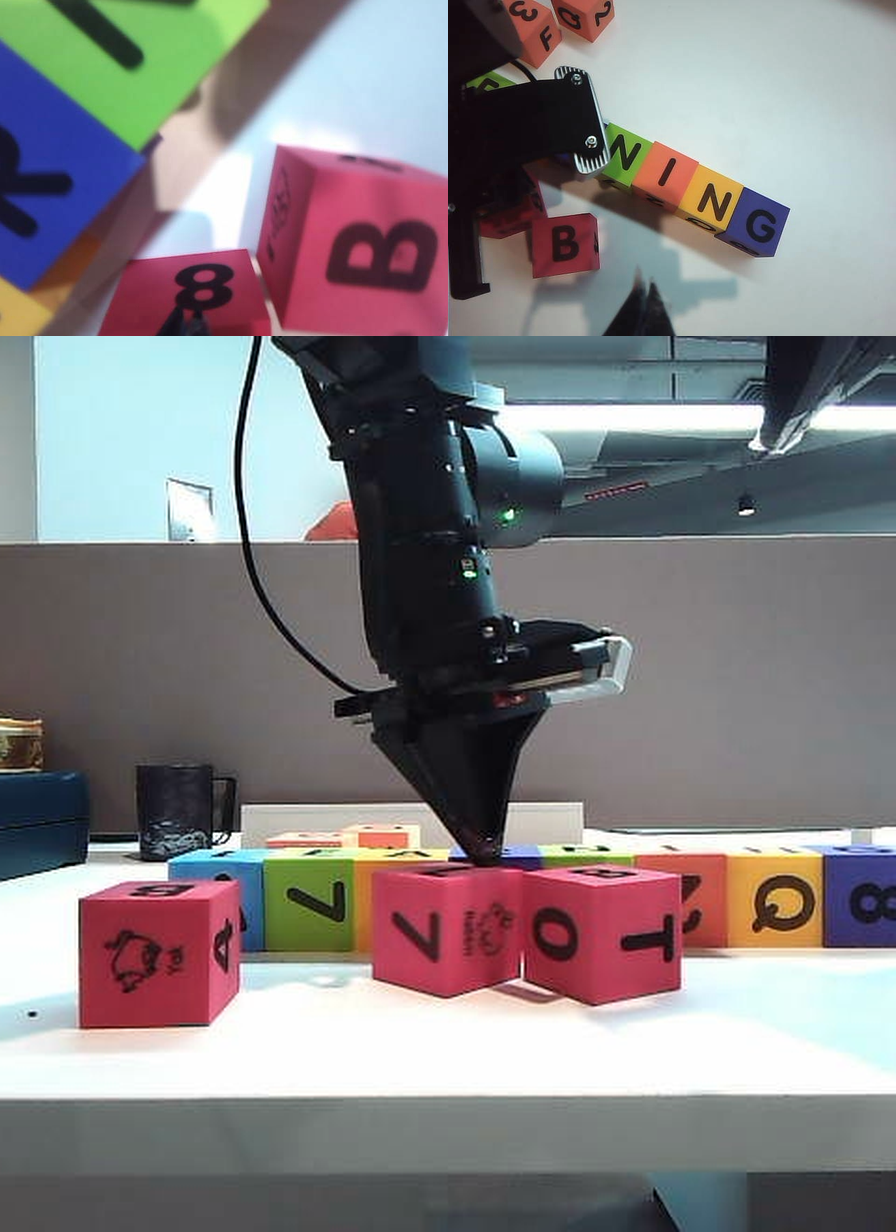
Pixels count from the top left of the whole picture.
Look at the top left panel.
Straight-line distance, point (x=216, y=59) to the red-pink block at (x=192, y=303): 7.3 centimeters.
The picture puts the red-pink block at (x=192, y=303) at a depth of 11.2 centimeters.
Seen from the camera, of point (x=223, y=197) and point (x=414, y=255) the further one is point (x=223, y=197).
Measured from the camera, the farther of point (x=216, y=59) and point (x=292, y=26) is point (x=292, y=26).
The picture puts point (x=8, y=161) at a depth of 8.6 centimeters.
